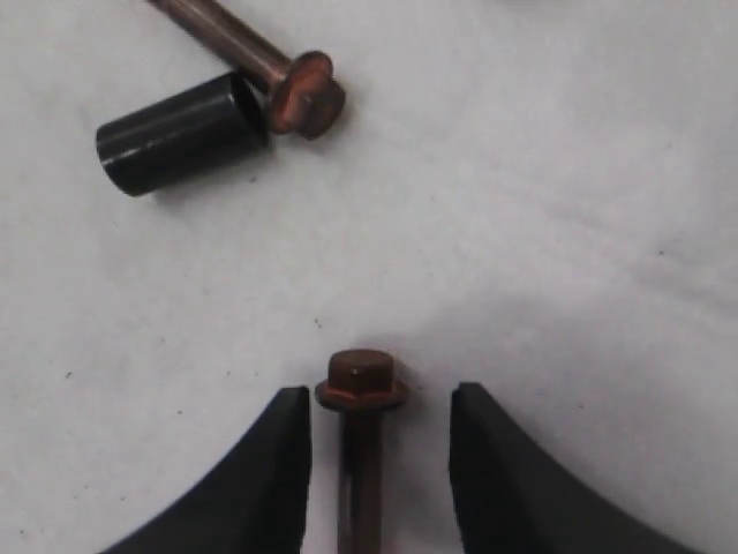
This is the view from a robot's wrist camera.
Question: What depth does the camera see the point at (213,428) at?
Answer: 142 mm

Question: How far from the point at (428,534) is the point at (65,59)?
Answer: 149 mm

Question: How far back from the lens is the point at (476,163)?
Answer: 133 mm

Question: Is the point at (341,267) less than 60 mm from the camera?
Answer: no

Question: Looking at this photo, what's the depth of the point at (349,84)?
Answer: 136 mm

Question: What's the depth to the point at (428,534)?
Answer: 136 mm

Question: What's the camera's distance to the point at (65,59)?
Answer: 145 mm

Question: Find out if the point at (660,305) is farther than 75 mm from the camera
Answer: yes

